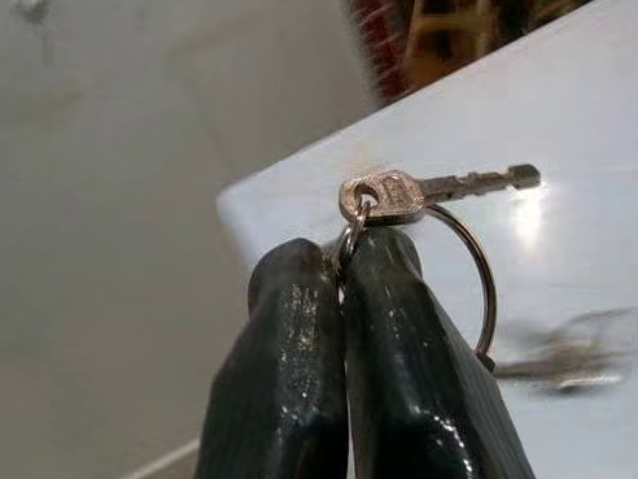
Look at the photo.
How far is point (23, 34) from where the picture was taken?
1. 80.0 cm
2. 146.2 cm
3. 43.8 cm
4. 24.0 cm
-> 1
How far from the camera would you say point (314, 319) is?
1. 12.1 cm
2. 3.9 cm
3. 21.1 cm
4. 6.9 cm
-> 4
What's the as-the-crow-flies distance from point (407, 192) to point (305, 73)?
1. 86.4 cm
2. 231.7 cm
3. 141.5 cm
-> 1
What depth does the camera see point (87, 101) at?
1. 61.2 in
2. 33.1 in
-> 2
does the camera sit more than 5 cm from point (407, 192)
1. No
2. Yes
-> 2
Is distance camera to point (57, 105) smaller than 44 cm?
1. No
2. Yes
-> 1
